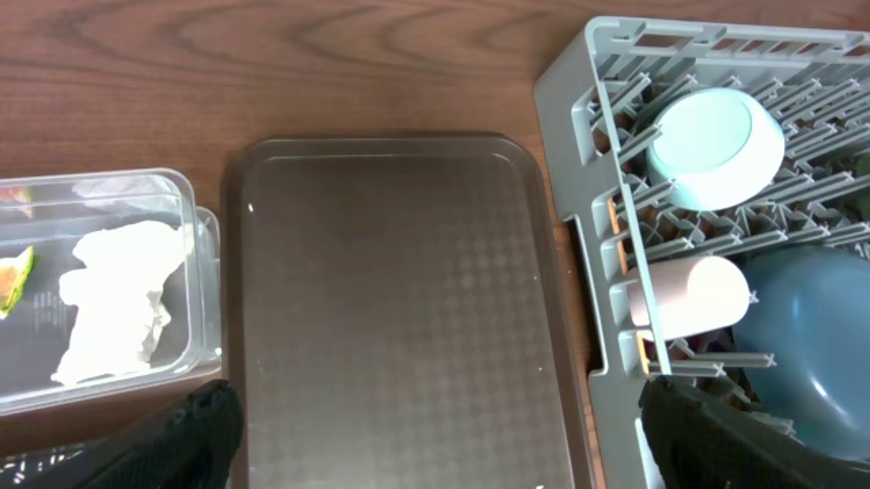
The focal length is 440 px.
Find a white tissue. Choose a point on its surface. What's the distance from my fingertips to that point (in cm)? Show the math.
Where the fingertips would meet: at (434, 401), depth ≈ 9.5 cm
White tissue: at (131, 256), depth ≈ 32.8 cm
Ahead = object depth − fingertip depth = 32.8 − 9.5 = 23.3 cm
Right of the fingertips ≈ -22.9 cm
Down from the fingertips ≈ -2.6 cm
Straight-line distance = √(ahead² + right² + down²) = √(23.3² + (-22.9)² + (-2.6)²) = 32.8 cm
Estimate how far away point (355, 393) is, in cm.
37.1
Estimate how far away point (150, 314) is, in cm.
32.0
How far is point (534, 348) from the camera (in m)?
0.415
